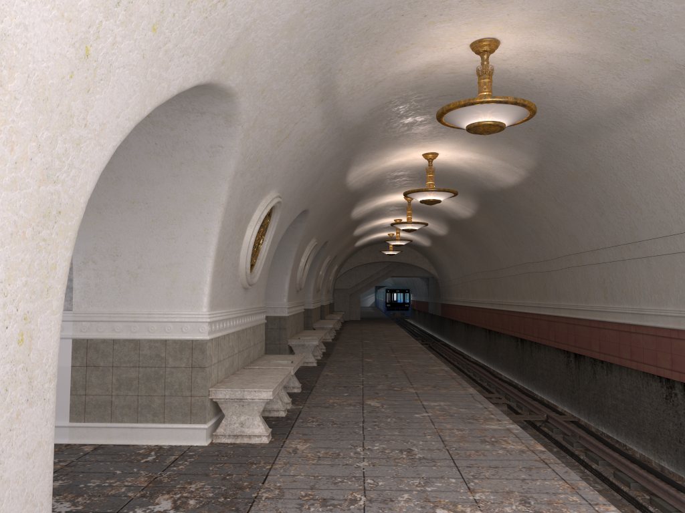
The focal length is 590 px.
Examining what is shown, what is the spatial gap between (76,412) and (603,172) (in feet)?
23.7

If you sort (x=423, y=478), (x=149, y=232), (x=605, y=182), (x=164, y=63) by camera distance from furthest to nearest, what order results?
(x=605, y=182) > (x=149, y=232) > (x=423, y=478) > (x=164, y=63)

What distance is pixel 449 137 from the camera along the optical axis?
9803mm

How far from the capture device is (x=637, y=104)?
6424 millimetres

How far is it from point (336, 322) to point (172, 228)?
47.8 feet

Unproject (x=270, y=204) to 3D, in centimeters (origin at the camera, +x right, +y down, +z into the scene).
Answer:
(-84, -61, 693)

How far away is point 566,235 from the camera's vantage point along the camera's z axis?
433 inches

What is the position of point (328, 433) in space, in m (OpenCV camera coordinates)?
(-0.15, 1.79, 6.00)

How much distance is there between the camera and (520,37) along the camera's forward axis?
5.97 meters

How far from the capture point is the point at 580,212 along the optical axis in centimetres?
986

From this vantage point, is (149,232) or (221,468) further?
(149,232)

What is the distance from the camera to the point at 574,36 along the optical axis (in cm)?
576

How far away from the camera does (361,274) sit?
31.0 m

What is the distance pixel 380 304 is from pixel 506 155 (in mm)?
44404

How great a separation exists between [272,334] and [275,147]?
241 inches

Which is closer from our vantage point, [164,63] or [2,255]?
[2,255]

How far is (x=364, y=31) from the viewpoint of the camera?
5.12 m

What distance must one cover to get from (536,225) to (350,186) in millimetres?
3970

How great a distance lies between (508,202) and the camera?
12606 millimetres

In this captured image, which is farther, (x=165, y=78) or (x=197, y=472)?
(x=197, y=472)

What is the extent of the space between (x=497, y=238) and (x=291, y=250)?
656 centimetres

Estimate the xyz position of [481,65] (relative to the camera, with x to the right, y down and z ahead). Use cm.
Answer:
(144, -198, 614)

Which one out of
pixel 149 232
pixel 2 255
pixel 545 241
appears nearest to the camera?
pixel 2 255
